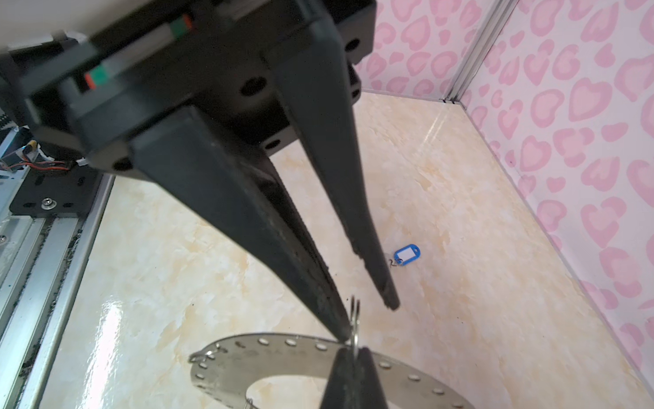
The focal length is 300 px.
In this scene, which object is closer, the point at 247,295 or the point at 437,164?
the point at 247,295

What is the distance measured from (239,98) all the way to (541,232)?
2.062 feet

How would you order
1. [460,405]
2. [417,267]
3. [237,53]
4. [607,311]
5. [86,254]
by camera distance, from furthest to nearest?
1. [607,311]
2. [417,267]
3. [86,254]
4. [460,405]
5. [237,53]

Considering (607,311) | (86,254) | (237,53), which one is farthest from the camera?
(607,311)

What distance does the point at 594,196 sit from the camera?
0.482 meters

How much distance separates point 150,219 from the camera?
1.297ft

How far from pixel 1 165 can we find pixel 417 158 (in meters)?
0.609

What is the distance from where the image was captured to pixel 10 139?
42.0cm

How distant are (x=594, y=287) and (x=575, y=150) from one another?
0.755 ft

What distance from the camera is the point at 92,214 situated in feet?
1.264

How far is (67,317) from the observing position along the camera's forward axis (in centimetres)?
32.1

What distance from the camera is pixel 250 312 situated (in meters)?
0.353

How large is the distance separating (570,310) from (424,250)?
25.1cm

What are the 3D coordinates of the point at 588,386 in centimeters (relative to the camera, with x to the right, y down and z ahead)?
(35.4, 22.9, 37.8)

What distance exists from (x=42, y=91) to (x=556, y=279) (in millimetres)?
622

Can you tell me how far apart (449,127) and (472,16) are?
0.253 meters

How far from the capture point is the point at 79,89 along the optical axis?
0.262 feet

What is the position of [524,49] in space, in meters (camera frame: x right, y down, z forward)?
(0.435, -0.320, 0.609)

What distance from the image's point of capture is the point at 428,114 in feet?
2.278

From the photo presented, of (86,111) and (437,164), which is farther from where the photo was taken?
(437,164)

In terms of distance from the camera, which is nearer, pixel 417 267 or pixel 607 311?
pixel 417 267

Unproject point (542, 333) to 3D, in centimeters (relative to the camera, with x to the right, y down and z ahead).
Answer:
(31.4, 17.5, 41.1)

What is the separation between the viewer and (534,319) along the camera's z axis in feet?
1.384
